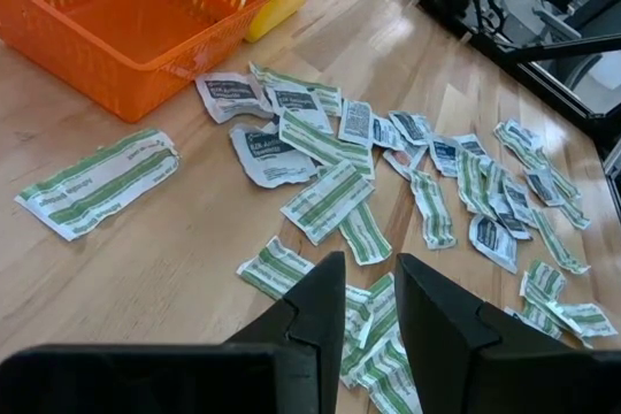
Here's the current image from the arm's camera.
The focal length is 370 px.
- Side offset from my fingertips to the orange basket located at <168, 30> in inches?
= 5.7 left
- What's the forward offset of the green-striped adhesive bandage packet located at <84, 194> from the fingertips along the tool axis in inches? Leave out the unit.
= 3.6
- Camera distance of the orange basket in inches? Leave out the unit.
= 11.6
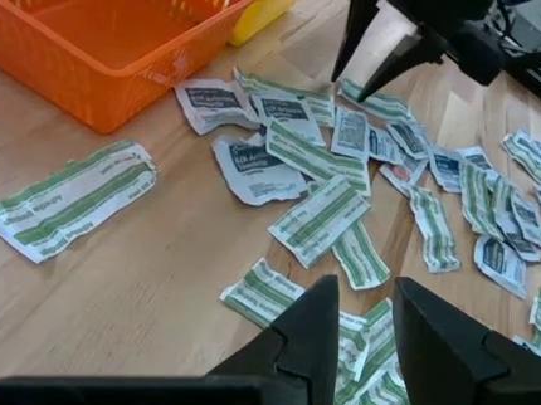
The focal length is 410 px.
- Side offset from my fingertips to the green-striped adhesive bandage packet located at <39, 219> in inches?
= 5.8 left
- What's the forward offset of the green-striped adhesive bandage packet located at <39, 219> from the fingertips along the tool axis in inches? Leave out the unit.
= 3.3
- Camera distance of the orange basket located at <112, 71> in inches? Leave out the unit.
= 7.4
